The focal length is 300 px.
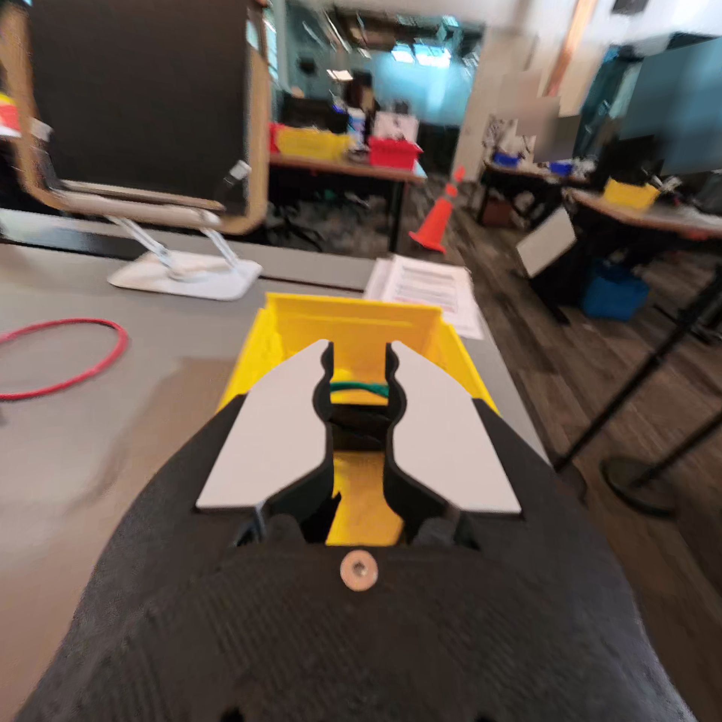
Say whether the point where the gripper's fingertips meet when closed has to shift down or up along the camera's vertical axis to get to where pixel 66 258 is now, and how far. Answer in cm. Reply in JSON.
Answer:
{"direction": "up", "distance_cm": 18.8}

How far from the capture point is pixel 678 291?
277.6cm

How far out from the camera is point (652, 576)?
0.934 meters

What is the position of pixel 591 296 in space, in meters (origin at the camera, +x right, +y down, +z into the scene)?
(1.666, -0.466, 2.188)

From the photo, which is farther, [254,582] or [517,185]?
[517,185]

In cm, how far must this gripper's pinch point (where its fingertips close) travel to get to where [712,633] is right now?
141.6

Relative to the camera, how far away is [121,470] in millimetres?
280

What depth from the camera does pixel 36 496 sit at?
0.254 meters

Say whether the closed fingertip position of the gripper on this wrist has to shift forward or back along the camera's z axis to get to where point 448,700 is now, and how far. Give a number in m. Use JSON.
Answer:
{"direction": "back", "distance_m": 0.107}

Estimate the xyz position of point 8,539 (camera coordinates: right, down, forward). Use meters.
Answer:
(-0.267, 0.135, 0.229)

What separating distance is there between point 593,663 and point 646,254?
298.3cm

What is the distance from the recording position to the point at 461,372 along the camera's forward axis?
0.299m

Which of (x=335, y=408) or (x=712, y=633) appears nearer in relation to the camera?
(x=335, y=408)

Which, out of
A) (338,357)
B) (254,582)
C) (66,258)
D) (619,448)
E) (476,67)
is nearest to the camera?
(254,582)

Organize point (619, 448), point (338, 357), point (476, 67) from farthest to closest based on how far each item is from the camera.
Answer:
point (476, 67) → point (619, 448) → point (338, 357)

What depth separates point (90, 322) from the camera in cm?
43.8

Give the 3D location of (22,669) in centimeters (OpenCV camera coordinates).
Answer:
(-20.2, 18.4, 18.1)

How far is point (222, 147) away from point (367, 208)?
392.7cm

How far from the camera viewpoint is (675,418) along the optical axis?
4.932 ft

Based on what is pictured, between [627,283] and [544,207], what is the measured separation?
2.006 metres

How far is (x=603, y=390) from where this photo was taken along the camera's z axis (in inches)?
62.82

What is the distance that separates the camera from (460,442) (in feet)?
0.263

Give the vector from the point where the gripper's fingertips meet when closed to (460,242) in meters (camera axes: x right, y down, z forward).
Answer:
(1.101, -1.311, 3.219)

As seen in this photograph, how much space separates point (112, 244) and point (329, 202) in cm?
344.4

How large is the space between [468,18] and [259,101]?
21.360 feet

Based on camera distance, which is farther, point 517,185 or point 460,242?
point 517,185

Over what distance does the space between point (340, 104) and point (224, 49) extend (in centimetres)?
500.0
